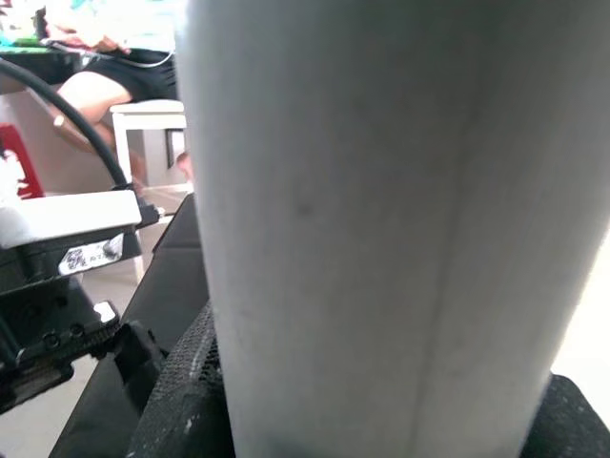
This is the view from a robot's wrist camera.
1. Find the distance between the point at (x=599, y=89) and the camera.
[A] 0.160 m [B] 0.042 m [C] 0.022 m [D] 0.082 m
B
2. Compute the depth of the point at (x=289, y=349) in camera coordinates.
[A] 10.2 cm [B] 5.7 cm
B
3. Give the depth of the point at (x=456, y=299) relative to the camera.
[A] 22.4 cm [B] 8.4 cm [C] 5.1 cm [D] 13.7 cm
C
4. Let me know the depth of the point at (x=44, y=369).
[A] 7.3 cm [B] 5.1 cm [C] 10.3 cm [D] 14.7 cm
D
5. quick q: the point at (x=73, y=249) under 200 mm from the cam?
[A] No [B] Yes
B
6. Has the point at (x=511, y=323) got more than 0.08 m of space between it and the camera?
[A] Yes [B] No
B
